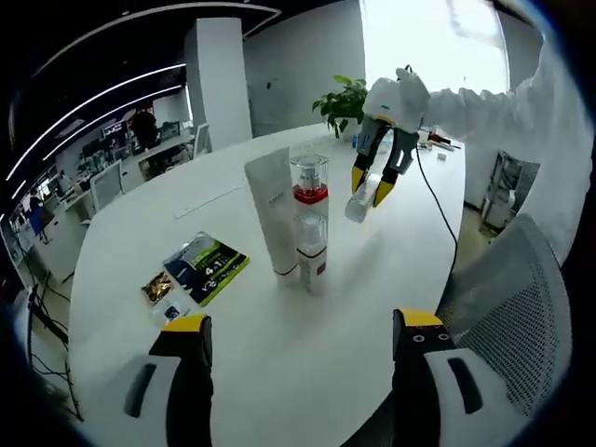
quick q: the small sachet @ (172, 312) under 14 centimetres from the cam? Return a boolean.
False

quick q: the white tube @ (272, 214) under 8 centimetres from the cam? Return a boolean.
False

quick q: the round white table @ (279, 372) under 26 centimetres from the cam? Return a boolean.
True

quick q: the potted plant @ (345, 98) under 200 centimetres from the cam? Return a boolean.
True

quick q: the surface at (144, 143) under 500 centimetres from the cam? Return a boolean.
True

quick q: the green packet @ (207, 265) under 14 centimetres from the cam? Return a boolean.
False

